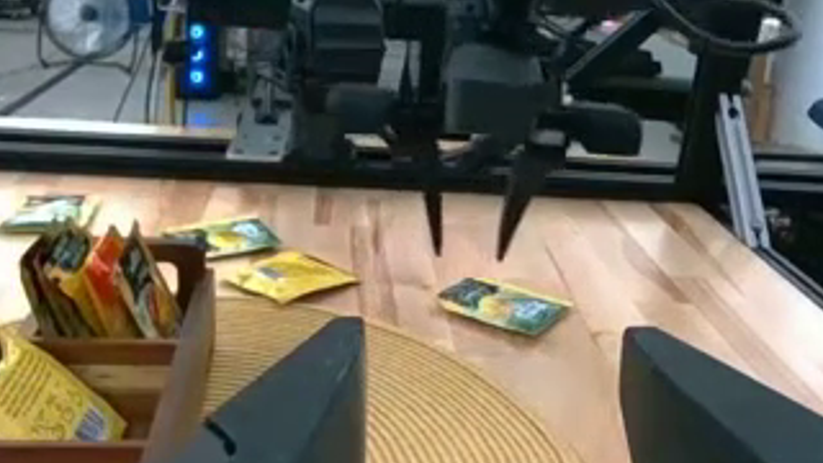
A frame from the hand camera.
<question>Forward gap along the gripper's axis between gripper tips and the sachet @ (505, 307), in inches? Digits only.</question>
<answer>15.2</answer>
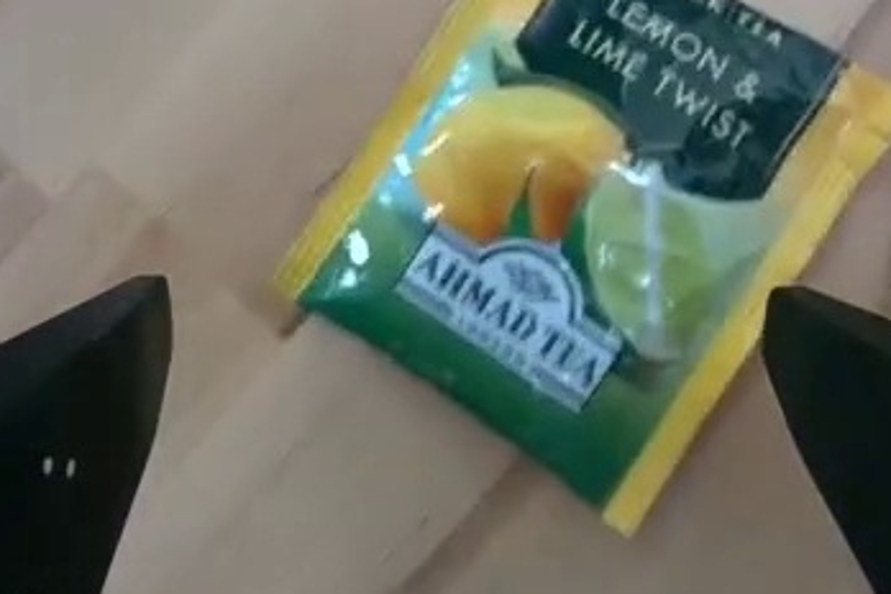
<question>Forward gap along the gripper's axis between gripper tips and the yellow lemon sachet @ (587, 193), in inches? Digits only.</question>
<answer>0.7</answer>
